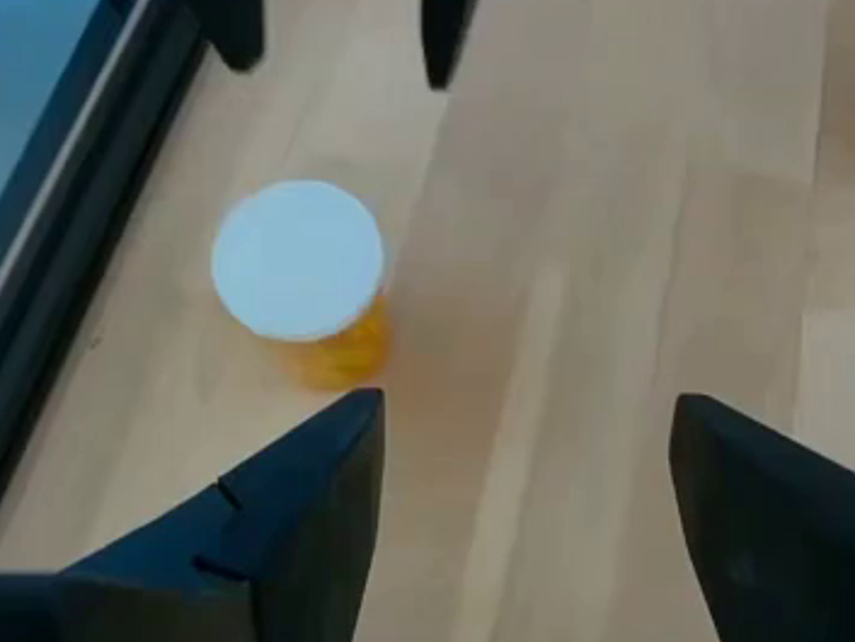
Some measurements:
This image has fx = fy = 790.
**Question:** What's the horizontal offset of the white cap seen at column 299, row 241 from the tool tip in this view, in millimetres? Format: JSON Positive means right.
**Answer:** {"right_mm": -53}

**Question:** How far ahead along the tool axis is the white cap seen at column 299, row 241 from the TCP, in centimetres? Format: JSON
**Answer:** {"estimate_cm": 10.2}

